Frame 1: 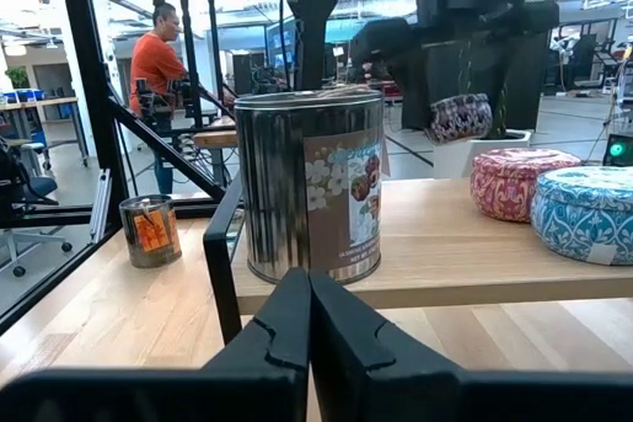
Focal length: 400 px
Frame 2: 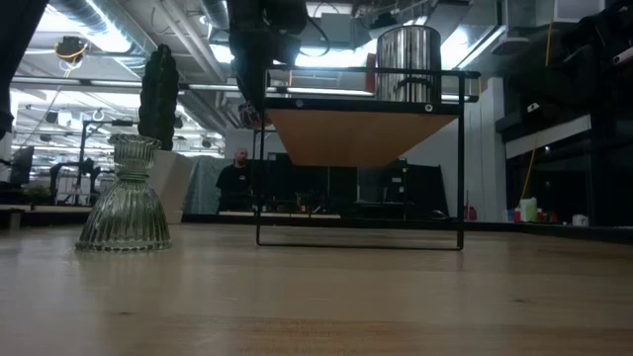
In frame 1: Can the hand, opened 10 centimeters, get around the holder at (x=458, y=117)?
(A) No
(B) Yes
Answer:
B
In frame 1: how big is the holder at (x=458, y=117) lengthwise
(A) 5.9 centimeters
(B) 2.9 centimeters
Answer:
A
